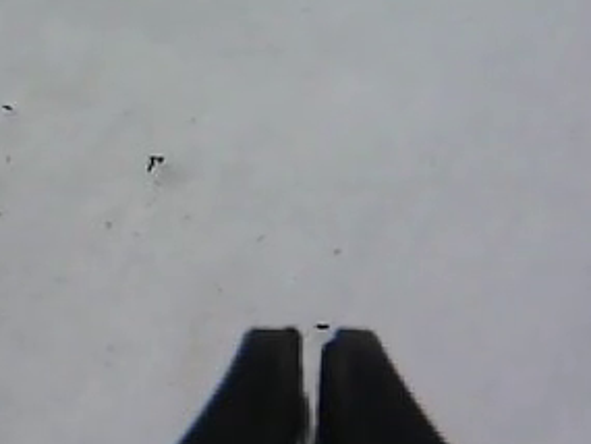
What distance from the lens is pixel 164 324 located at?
27.5 centimetres

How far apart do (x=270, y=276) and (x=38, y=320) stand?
6.7cm

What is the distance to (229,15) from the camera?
0.355m

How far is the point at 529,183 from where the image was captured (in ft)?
0.899

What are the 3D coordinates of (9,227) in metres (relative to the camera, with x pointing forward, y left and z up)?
(0.313, 0.088, -0.001)

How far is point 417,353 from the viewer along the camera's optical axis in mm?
250

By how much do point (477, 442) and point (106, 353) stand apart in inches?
3.99

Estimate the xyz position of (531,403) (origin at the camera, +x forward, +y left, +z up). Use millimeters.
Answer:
(233, -53, -41)

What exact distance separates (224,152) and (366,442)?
0.224m

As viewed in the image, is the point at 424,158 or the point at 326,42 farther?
the point at 326,42

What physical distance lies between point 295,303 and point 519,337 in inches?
2.29

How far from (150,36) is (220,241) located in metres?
0.105

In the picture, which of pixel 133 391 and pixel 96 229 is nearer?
pixel 133 391

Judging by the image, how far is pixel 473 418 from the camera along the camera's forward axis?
0.771 ft

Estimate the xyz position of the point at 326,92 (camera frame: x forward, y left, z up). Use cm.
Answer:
(31.8, -1.0, 4.1)

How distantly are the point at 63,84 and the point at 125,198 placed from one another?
6.8 centimetres

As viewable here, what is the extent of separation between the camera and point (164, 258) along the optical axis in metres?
0.290

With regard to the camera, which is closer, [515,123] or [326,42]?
[515,123]

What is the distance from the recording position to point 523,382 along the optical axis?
23.7cm

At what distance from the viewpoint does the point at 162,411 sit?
25.6 centimetres

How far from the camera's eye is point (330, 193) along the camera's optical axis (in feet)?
0.949
